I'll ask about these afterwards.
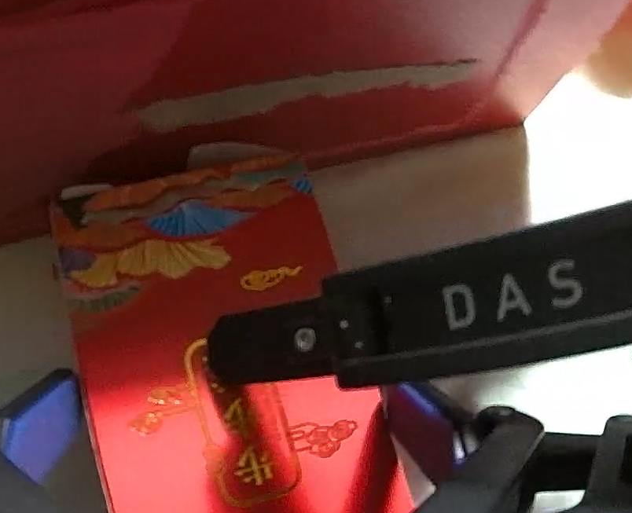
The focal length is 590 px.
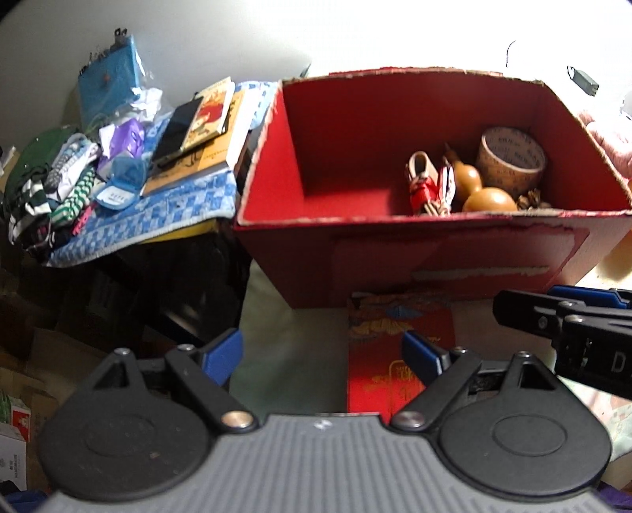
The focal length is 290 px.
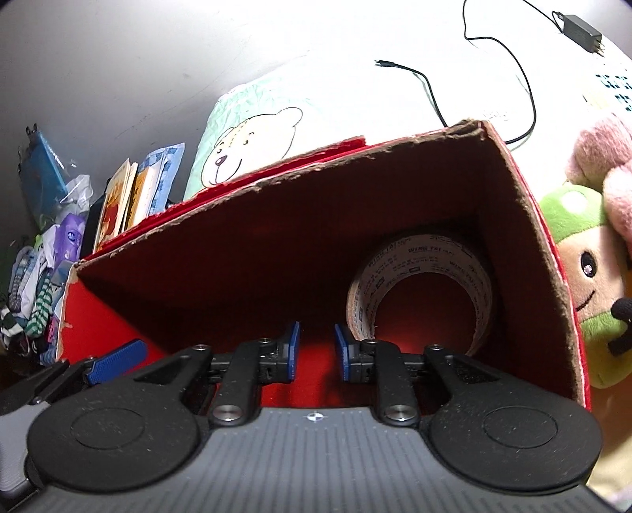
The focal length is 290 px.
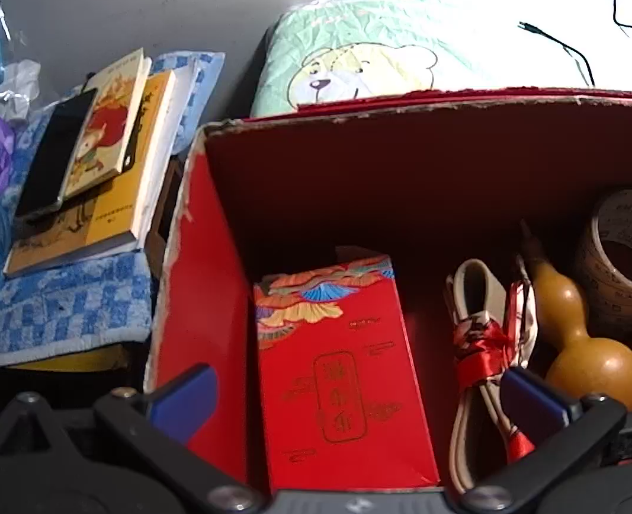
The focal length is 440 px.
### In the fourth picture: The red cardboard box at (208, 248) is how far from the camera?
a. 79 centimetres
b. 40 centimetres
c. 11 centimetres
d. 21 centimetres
d.

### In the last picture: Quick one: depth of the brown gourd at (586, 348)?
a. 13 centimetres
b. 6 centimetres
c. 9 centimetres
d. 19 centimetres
d.

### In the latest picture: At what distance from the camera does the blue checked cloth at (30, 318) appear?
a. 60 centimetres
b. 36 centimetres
b.

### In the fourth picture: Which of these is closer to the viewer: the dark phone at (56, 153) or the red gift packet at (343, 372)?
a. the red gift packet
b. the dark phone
a.

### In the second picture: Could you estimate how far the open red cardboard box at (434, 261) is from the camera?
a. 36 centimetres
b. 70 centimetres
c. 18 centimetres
c.

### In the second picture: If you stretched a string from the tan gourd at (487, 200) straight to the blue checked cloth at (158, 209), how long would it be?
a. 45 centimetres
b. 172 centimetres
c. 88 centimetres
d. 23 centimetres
a.

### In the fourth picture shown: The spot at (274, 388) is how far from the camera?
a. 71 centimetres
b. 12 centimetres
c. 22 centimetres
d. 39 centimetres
c.

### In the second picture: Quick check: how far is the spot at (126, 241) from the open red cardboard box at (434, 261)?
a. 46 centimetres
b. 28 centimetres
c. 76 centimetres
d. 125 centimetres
a.

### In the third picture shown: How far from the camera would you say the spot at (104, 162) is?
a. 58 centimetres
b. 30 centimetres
a.

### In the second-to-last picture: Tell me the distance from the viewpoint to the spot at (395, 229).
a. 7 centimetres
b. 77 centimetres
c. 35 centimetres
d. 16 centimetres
d.

